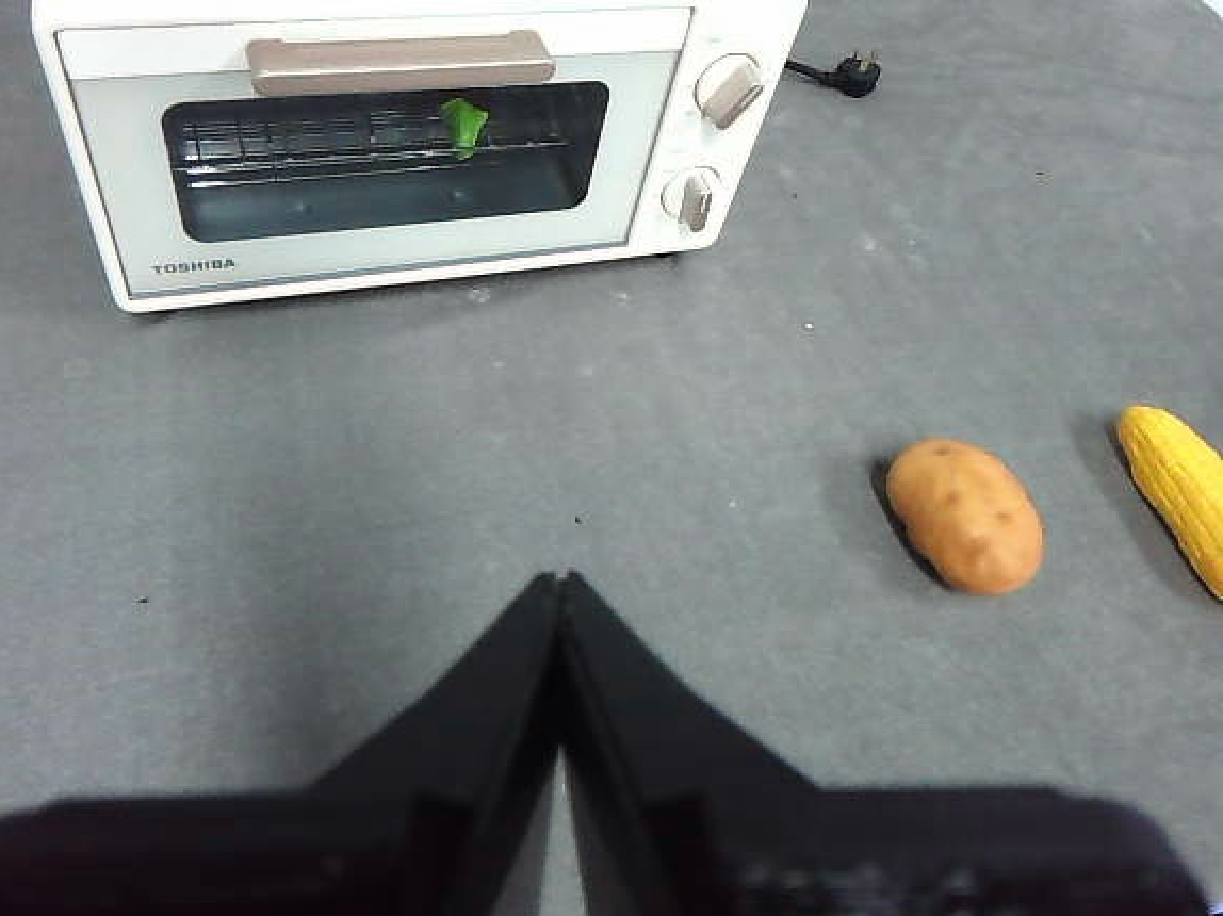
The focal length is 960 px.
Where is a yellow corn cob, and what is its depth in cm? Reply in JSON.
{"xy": [1177, 471], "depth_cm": 56.9}
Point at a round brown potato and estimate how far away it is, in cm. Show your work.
Pixel: (970, 516)
Edges: (909, 448), (1027, 580)
Apparent span = √((1027 − 909)² + (580 − 448)²) = 177 px
Physical span ≈ 8.9 cm
Distance from the camera = focal length × physical span ÷ apparent span = 960 × 8.9 ÷ 177 = 48.3 cm
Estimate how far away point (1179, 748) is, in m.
0.50
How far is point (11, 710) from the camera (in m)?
0.43
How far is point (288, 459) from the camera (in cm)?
52.3
